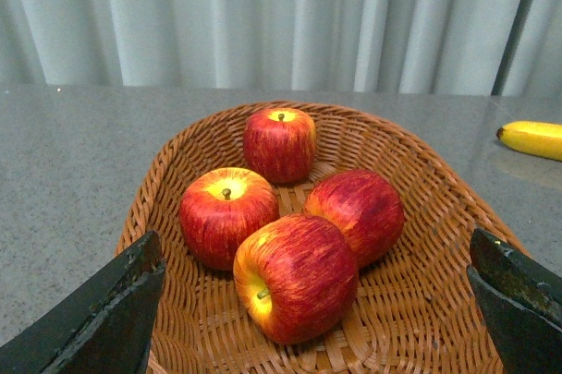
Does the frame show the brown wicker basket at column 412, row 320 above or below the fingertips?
below
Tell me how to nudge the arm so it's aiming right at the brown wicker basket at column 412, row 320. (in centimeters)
right by 7.9, down by 13.9
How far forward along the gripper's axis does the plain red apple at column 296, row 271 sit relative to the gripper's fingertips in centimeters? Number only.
5.9
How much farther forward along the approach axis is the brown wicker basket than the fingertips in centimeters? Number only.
7.4
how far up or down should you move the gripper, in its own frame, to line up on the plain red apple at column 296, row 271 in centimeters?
down by 7.8
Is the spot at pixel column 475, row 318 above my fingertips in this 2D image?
no
